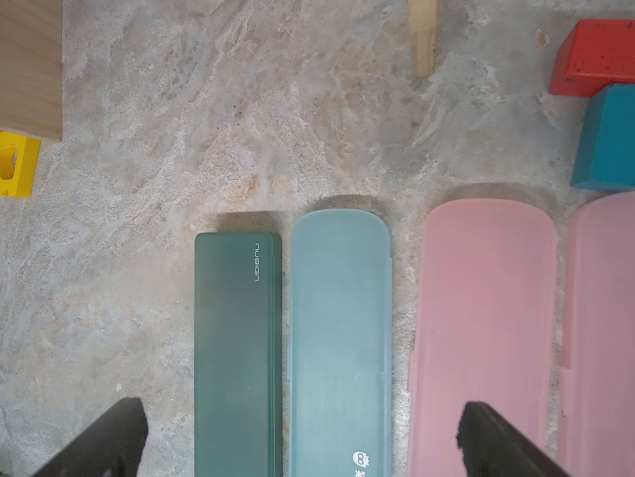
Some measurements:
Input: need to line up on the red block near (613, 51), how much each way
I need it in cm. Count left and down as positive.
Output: -16.4, -8.4
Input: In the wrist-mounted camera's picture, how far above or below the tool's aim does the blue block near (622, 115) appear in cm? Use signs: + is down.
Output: -5.6
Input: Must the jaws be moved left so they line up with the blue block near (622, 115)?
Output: No
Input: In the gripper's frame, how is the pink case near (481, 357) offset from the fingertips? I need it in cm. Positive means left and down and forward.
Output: -11.8, 8.6, 9.9
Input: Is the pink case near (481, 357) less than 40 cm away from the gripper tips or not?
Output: Yes
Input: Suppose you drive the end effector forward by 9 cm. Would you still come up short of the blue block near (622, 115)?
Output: Yes
